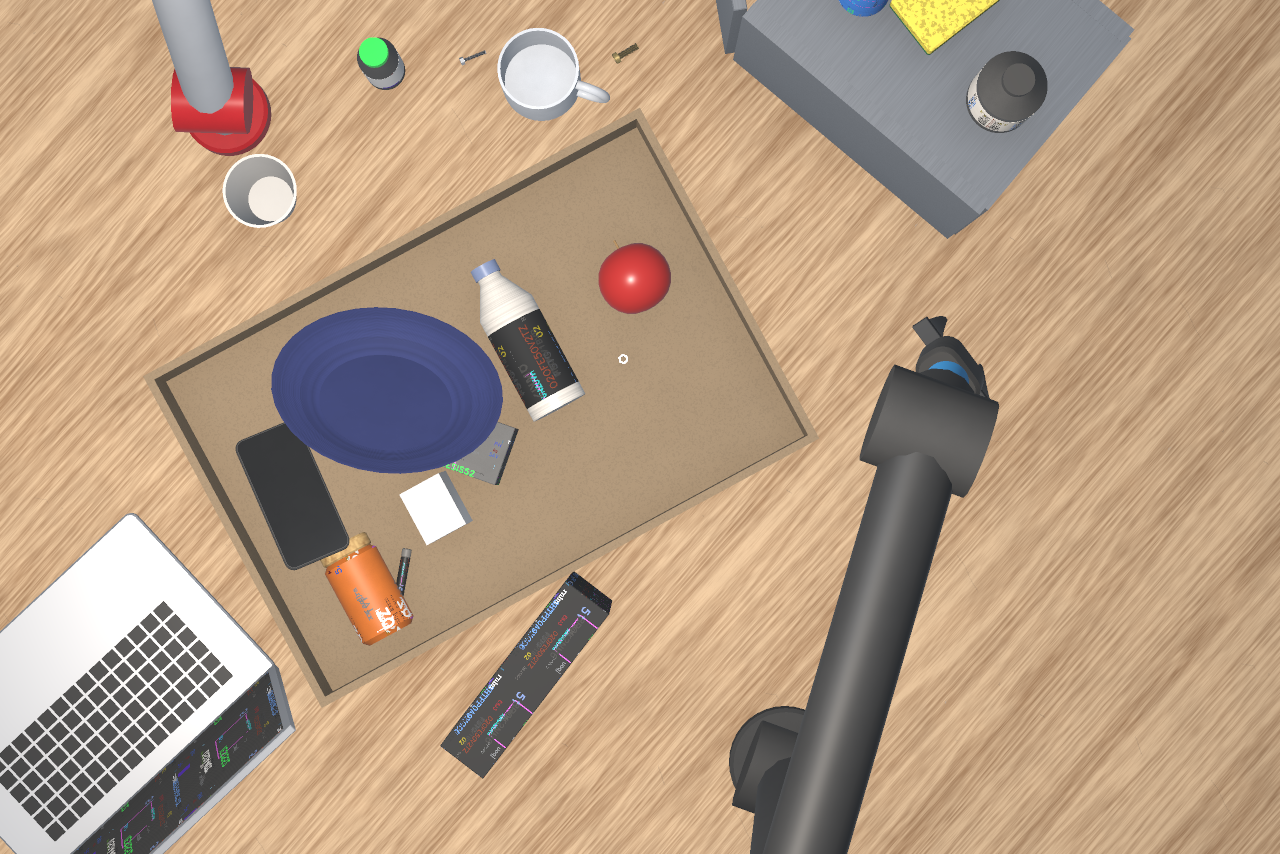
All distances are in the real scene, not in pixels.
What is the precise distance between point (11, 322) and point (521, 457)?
57.5 centimetres

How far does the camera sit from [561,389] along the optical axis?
2.90 m

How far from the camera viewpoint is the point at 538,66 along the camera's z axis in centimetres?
296.2

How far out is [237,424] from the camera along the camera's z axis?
2.96 metres

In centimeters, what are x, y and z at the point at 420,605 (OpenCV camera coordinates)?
(-23.9, 19.4, 295.4)

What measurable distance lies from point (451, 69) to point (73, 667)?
2.520 feet

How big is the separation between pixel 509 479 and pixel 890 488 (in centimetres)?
64.1

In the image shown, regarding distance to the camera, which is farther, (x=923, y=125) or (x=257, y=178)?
(x=257, y=178)

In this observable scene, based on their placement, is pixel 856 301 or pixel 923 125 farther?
pixel 856 301

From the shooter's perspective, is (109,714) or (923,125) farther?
(109,714)

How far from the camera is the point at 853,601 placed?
241.2 cm

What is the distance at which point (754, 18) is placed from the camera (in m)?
2.68

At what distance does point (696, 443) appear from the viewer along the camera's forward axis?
116.39 inches

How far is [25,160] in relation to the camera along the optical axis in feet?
9.73

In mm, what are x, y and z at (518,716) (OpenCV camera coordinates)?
(-120, 285, 2676)

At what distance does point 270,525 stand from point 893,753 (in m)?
0.72

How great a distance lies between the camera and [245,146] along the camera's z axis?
2.93m
